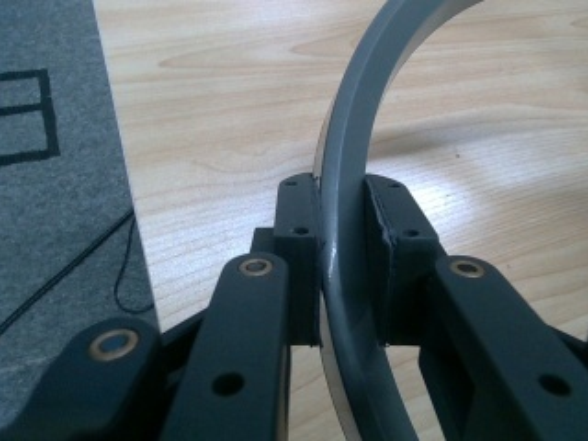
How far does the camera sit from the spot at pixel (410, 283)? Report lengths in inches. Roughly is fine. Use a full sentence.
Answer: The spot at pixel (410, 283) lies at roughly 3 in from the camera.
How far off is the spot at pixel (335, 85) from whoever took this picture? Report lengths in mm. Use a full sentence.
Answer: The camera sees the spot at pixel (335, 85) at a depth of 234 mm.
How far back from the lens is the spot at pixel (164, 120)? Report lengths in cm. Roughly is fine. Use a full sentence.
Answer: The z-distance from the camera to the spot at pixel (164, 120) is 21 cm.
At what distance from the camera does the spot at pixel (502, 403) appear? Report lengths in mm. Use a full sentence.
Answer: The spot at pixel (502, 403) appears at a camera distance of 50 mm.
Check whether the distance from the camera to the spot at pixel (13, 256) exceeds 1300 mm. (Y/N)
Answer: N
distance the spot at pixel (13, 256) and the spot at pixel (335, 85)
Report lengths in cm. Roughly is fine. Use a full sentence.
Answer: The real-world distance between the spot at pixel (13, 256) and the spot at pixel (335, 85) is approximately 77 cm.
